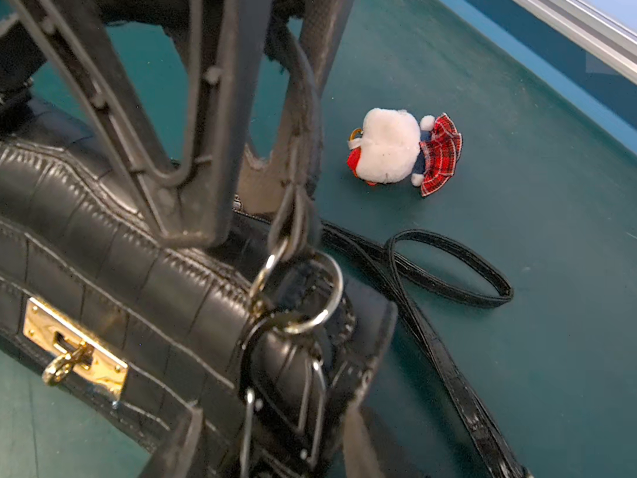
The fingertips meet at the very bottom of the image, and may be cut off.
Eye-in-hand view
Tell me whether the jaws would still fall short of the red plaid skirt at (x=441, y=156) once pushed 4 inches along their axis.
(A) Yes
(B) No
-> (A)
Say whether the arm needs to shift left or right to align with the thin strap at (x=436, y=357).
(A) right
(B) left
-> (A)
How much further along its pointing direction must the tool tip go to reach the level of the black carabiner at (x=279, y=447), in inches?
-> 0.4 inches
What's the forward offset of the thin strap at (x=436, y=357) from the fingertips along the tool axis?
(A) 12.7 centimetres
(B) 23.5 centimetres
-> (A)
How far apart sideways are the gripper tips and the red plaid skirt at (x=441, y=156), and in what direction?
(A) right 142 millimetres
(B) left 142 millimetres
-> (A)
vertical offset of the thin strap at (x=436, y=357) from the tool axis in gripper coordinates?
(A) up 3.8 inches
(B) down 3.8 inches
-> (B)
